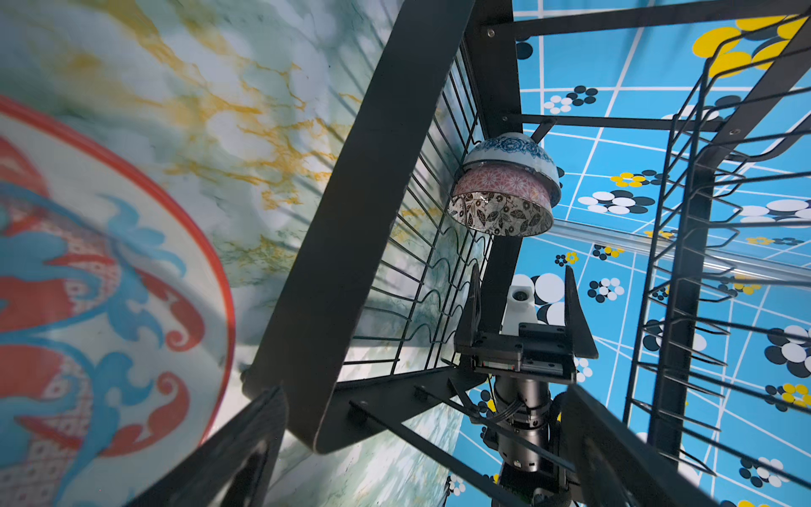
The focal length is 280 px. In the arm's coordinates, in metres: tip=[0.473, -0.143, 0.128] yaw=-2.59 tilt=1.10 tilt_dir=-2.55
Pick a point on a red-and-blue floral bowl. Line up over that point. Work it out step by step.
Red-and-blue floral bowl: at (110, 307)
Spot straight below the gripper: (222, 304)
Error right in the image: about -0.034 m
Error up in the image: about 0.021 m
Image right, in the arm's axes = (cos(yaw), sin(yaw)) = (cos(-2.59), sin(-2.59)) = (-0.852, -0.524)
Image up, in the arm's axes = (-sin(yaw), cos(yaw)) = (0.524, -0.852)
Move = error right * image right + error up * image up = -0.034 * (-0.852, -0.524) + 0.021 * (0.524, -0.852) = (0.040, 0.000) m
Target = tip + move = (0.473, -0.143) + (0.040, 0.000) = (0.513, -0.143) m
Length of the move = sqrt(0.040^2 + 0.000^2) = 0.040 m
Lined up to begin with (within 0.02 m)? 0.040 >= 0.02, so no
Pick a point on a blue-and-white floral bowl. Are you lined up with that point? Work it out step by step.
Blue-and-white floral bowl: at (509, 151)
Spot straight below the gripper: (222, 304)
Error right in the image: about 0.246 m
Error up in the image: about 0.040 m
Image right, in the arm's axes = (cos(yaw), sin(yaw)) = (cos(-2.59), sin(-2.59)) = (-0.852, -0.524)
Image up, in the arm's axes = (-sin(yaw), cos(yaw)) = (0.524, -0.852)
Move = error right * image right + error up * image up = 0.246 * (-0.852, -0.524) + 0.040 * (0.524, -0.852) = (-0.189, -0.163) m
Target = tip + move = (0.473, -0.143) + (-0.189, -0.163) = (0.284, -0.306) m
Length of the move = sqrt((-0.189)^2 + (-0.163)^2) = 0.250 m
Lined up (within 0.02 m)? 0.250 >= 0.02, so no
